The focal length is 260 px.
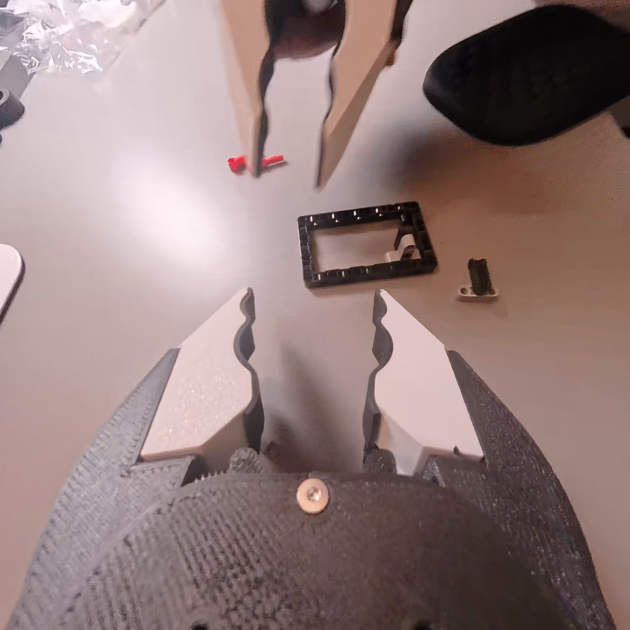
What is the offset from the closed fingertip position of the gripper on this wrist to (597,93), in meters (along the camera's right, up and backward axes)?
(0.221, 0.159, -0.054)

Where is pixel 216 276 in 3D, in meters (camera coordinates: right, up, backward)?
(-0.071, 0.028, -0.189)

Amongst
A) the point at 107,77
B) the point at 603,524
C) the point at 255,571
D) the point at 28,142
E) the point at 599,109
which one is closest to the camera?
the point at 255,571

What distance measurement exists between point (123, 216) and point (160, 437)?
8.72 inches

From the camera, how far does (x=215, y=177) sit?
0.740ft

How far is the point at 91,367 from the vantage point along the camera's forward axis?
16.9cm

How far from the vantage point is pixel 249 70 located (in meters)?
0.112

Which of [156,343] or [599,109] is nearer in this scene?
[156,343]

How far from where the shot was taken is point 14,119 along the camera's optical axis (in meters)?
0.273

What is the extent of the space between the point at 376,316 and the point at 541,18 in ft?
1.144

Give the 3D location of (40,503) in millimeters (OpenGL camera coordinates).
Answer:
(-148, -102, -142)

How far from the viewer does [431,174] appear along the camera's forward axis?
211mm

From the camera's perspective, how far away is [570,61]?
0.717ft

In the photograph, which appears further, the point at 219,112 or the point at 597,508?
the point at 219,112

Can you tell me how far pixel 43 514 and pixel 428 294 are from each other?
250 mm

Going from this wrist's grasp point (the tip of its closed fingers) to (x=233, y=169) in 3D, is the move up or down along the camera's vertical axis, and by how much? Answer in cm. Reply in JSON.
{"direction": "up", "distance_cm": 10.8}

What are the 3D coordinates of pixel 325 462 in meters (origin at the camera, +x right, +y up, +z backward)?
(0.005, -0.078, -0.141)

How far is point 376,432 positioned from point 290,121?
27.6cm

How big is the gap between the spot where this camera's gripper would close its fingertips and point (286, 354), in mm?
44

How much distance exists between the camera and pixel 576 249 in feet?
0.580

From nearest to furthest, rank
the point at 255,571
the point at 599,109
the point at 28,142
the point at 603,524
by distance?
1. the point at 255,571
2. the point at 603,524
3. the point at 599,109
4. the point at 28,142

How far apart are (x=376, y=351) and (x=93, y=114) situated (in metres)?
0.370

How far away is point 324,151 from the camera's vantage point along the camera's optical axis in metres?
0.125

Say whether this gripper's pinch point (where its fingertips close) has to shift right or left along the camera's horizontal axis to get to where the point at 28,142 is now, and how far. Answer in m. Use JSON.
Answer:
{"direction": "left", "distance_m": 0.281}

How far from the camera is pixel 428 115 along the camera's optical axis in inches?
9.28

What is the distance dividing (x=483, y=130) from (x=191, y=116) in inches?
10.43
